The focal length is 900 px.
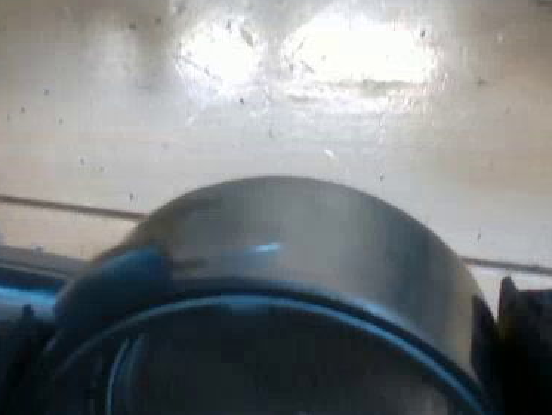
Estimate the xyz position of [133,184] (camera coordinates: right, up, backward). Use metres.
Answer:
(-0.043, 0.007, -0.274)

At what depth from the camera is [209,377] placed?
0.124 metres

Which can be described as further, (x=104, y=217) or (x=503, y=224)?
(x=104, y=217)

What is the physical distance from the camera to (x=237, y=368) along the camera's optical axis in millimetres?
123

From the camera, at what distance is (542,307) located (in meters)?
0.105

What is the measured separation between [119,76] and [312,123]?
0.196ft

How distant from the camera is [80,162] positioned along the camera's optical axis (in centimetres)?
27.8

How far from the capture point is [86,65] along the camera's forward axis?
26.3 centimetres

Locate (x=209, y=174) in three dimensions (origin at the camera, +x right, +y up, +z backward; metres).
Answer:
(-0.019, 0.010, -0.263)

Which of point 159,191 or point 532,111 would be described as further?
point 159,191

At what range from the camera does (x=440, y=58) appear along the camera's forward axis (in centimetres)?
22.5

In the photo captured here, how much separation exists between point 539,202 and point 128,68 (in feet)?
0.390

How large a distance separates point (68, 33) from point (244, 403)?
16.7 centimetres

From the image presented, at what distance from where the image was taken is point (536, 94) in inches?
8.67

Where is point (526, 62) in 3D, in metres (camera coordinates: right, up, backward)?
(0.060, 0.035, -0.218)

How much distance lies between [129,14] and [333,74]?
0.061 meters

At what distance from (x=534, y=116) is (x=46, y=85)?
0.465ft

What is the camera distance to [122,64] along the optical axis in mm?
259

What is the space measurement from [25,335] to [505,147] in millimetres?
156

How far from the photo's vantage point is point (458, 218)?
24.0 centimetres

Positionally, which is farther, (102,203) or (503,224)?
(102,203)
